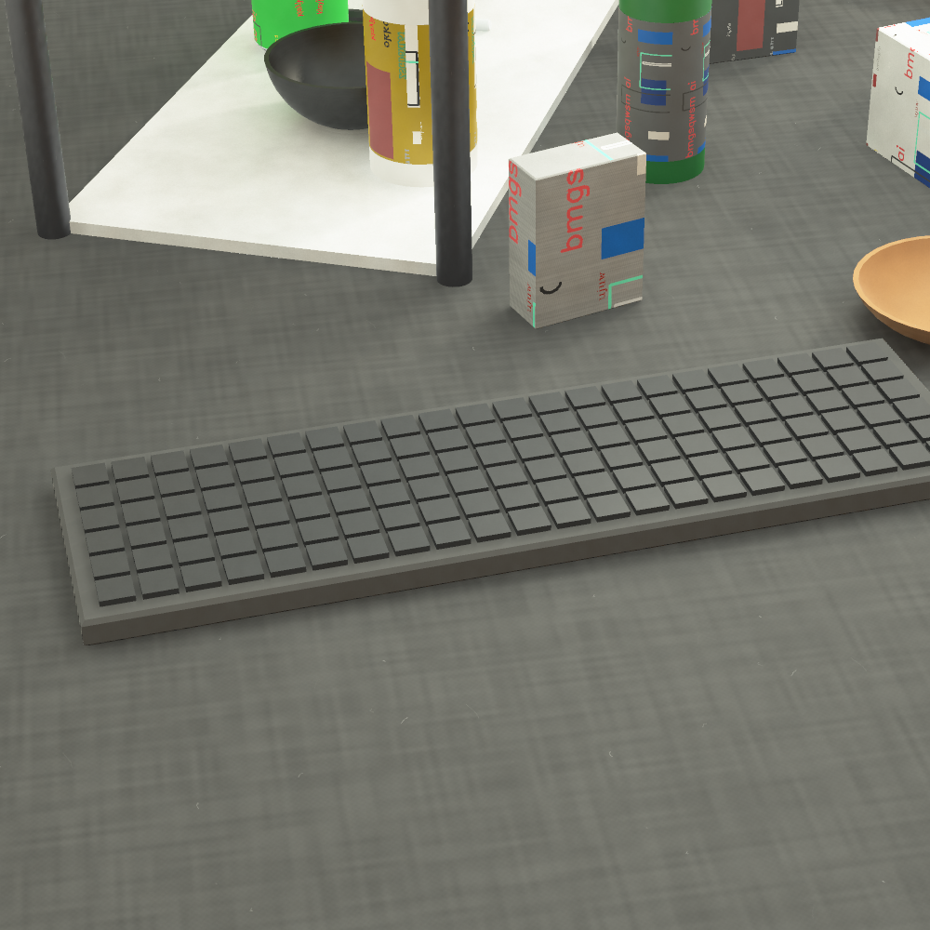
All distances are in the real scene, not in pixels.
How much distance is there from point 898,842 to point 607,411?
30.6cm

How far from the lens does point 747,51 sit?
1466mm

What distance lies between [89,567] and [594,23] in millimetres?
704

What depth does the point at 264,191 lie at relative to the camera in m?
1.29

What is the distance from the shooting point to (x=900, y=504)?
1.01 metres

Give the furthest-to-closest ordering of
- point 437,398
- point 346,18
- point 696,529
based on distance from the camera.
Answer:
1. point 346,18
2. point 437,398
3. point 696,529

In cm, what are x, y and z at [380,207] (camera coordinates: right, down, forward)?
(-5.0, -15.3, 127.2)

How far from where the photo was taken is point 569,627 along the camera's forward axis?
0.94 meters

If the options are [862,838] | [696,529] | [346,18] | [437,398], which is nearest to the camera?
[862,838]

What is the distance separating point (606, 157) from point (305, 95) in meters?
0.27

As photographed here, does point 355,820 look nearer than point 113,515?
Yes

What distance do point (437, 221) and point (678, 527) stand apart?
11.17 inches

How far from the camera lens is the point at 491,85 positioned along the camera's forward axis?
1421 mm

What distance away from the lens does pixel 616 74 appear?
57.16 inches

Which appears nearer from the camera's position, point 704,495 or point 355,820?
point 355,820

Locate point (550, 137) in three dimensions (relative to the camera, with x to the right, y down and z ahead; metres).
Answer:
(0.054, -0.210, 1.370)

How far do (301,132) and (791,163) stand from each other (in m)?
0.31

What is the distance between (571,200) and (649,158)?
18.6cm

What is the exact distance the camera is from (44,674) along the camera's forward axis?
0.92 metres

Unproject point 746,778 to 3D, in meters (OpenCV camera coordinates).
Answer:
(0.112, 0.125, 0.855)

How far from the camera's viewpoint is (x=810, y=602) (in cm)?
95.2

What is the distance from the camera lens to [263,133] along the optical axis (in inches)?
53.69

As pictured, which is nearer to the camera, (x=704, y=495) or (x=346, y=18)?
(x=704, y=495)
